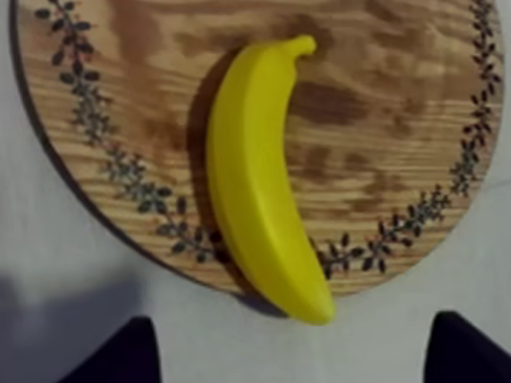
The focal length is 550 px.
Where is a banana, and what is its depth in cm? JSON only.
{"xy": [254, 176], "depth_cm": 24.6}
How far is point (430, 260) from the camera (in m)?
0.356
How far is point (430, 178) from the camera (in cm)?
34.3
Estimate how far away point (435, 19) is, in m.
0.354
